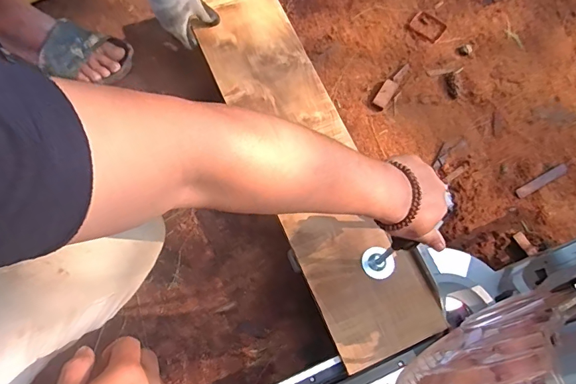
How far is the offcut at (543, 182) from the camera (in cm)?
82.4
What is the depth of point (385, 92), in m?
0.853
